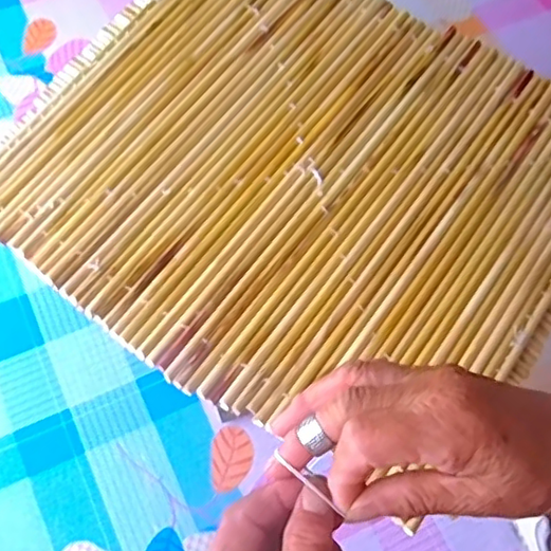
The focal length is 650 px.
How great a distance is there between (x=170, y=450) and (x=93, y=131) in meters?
0.360

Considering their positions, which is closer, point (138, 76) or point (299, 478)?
point (299, 478)

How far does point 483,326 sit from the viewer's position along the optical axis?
1.718 feet

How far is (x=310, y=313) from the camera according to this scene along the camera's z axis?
20.53 inches

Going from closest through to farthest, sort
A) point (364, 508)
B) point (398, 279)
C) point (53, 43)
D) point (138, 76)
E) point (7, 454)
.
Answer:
point (364, 508) < point (398, 279) < point (138, 76) < point (7, 454) < point (53, 43)

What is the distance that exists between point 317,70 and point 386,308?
0.241 m

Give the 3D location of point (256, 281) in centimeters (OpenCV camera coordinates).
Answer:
(-1.6, 0.6, 53.5)

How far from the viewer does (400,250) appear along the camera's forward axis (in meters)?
0.552

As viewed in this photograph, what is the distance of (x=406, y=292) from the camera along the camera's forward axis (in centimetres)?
53.6

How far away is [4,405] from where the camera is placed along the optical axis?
738 millimetres

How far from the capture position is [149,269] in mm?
538

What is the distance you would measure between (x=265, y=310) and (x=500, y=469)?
293 millimetres

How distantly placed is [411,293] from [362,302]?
0.044m

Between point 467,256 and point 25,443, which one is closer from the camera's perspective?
point 467,256

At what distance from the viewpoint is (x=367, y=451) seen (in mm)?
254

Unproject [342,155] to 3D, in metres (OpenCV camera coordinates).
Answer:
(0.059, -0.104, 0.584)

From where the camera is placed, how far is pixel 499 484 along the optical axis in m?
0.253

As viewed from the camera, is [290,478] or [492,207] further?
[492,207]

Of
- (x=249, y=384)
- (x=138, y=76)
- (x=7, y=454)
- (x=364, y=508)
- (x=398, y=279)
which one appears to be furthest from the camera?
(x=7, y=454)

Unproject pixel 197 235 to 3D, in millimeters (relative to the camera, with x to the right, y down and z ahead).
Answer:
(-66, -33, 551)

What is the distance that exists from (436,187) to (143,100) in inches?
10.76

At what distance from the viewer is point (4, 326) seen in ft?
2.558

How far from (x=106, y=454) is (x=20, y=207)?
30.8cm
